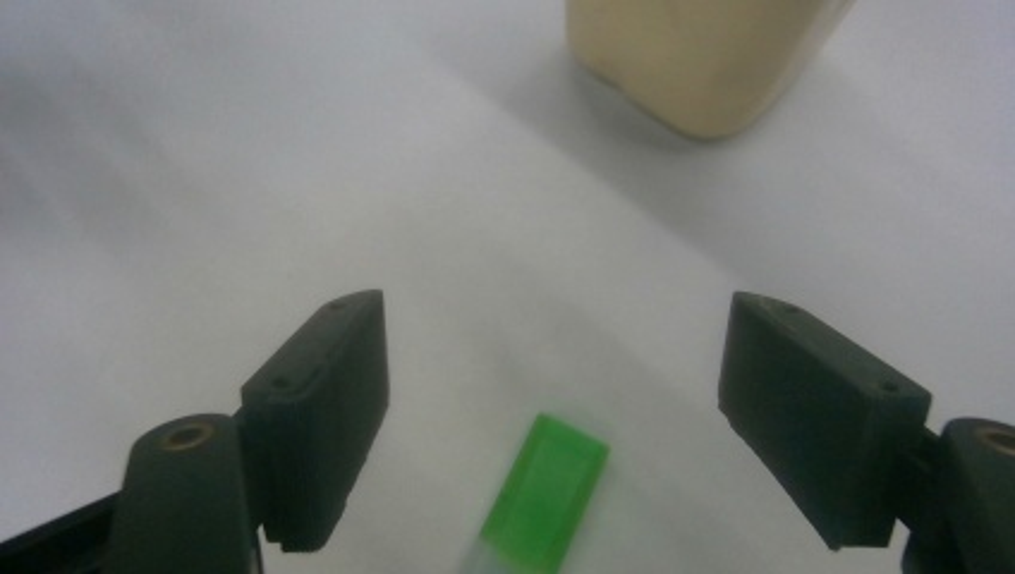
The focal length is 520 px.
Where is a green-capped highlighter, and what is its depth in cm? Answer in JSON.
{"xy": [535, 520], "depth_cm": 14.5}
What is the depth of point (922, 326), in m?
0.17
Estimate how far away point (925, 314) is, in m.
0.17
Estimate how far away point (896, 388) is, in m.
0.07
